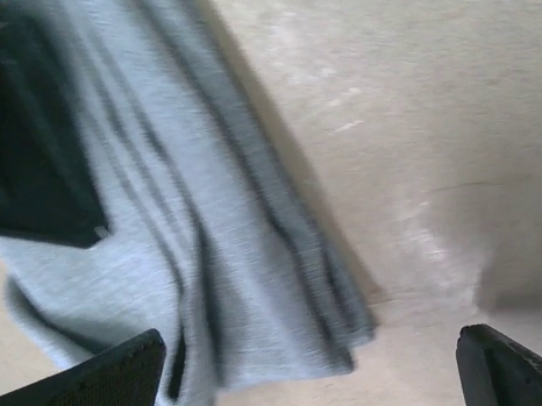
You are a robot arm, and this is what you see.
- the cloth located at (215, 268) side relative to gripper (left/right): Left.
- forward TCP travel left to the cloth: 3.7 cm.
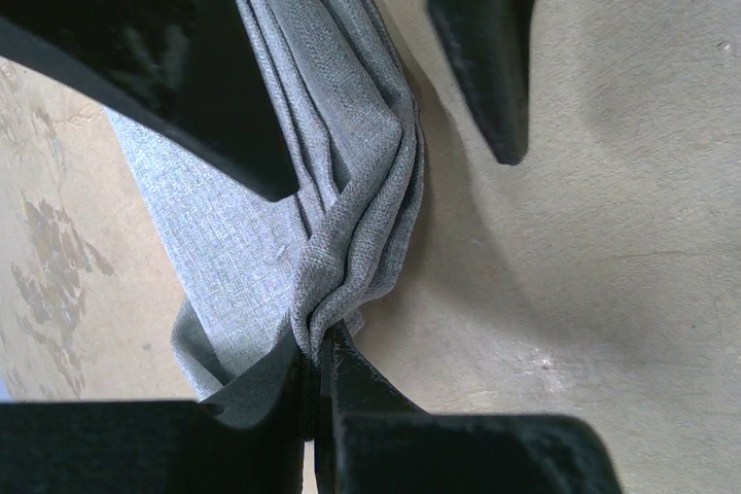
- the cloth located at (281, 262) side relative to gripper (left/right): Left.
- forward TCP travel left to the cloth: 3.9 cm.
